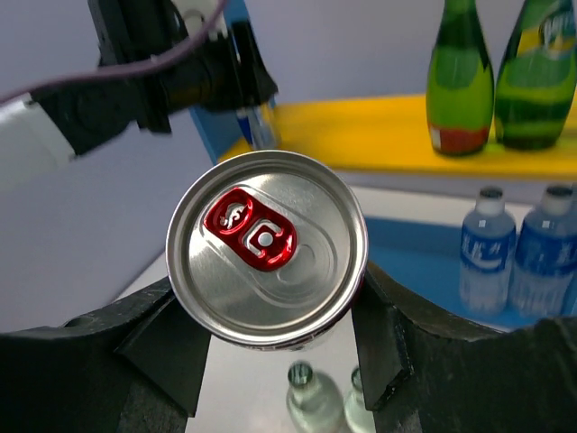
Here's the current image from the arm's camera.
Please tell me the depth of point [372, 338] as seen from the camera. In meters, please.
Roughly 0.10 m.
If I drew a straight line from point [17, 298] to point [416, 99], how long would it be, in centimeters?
Roughly 76 cm.
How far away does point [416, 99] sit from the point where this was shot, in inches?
Roughly 21 in.
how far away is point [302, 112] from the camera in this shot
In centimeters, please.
Roughly 61 cm.
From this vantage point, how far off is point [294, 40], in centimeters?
Roughly 72 cm.
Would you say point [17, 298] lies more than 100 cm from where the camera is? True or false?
False.
